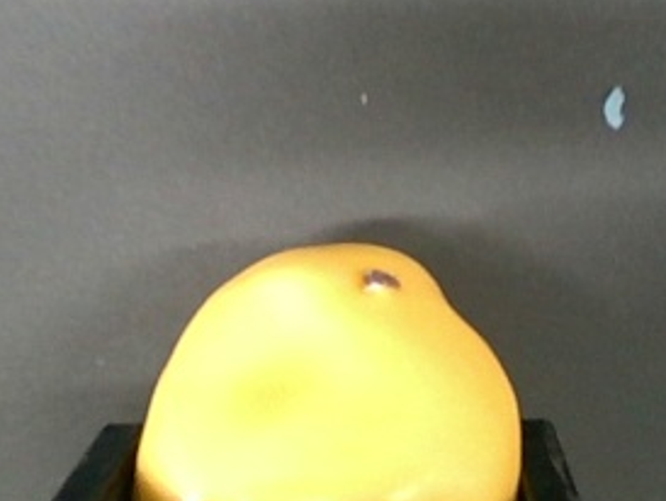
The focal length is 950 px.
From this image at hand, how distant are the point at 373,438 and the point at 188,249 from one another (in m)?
0.063

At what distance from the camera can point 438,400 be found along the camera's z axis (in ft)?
0.417

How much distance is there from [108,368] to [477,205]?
0.248 ft

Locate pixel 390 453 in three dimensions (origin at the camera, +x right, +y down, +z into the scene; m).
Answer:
(0.007, 0.026, 0.123)

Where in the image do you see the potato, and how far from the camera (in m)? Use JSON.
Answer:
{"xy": [329, 409], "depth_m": 0.126}

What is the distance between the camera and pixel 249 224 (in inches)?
6.73

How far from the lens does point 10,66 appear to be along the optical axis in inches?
6.43

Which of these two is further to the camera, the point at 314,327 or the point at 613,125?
the point at 613,125

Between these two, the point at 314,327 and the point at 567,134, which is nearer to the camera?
the point at 314,327

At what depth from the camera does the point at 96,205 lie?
6.75 inches

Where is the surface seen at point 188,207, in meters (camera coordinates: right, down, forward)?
(-0.026, -0.008, 0.170)

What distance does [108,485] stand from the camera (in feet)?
0.470

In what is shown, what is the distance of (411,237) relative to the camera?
170 millimetres

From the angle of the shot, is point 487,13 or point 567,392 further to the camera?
point 567,392

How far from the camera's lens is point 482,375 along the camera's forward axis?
0.134 meters

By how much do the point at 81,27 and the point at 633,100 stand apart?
0.096 m

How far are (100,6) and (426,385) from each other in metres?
0.085

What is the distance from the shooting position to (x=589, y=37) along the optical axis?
0.156 meters
